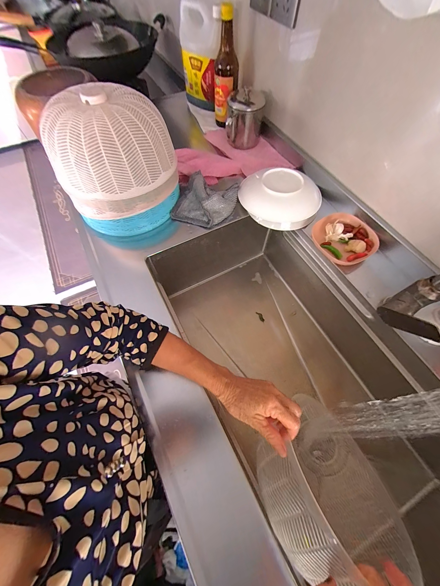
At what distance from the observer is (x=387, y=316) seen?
38.0 cm

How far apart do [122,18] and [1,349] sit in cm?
172.8

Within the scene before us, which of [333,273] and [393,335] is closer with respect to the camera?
[393,335]

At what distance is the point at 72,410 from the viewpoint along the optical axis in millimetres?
239

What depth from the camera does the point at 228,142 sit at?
2.193ft

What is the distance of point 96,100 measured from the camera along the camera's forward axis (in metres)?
0.390

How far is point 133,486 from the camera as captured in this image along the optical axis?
0.270 metres

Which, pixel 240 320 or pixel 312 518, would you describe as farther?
pixel 240 320

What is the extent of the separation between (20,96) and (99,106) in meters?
0.344

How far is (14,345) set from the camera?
0.641 feet

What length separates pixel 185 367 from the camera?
32.7cm

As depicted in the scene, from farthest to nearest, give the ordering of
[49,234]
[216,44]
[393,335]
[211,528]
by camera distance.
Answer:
[49,234] > [216,44] > [211,528] > [393,335]

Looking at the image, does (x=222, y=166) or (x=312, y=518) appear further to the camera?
(x=222, y=166)

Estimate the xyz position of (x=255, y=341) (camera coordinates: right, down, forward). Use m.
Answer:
(0.098, 0.132, 0.607)

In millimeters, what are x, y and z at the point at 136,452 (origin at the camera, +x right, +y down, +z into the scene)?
(-110, 212, 294)

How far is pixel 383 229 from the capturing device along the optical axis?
502 mm

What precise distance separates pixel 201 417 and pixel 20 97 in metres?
0.947

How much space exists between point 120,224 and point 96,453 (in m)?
0.417

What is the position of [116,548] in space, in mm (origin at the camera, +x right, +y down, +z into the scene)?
(-101, 251, 218)

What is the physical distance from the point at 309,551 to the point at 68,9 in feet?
7.508

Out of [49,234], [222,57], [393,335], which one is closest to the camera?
[393,335]

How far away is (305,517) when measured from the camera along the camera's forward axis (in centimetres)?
25.5

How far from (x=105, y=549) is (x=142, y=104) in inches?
24.13
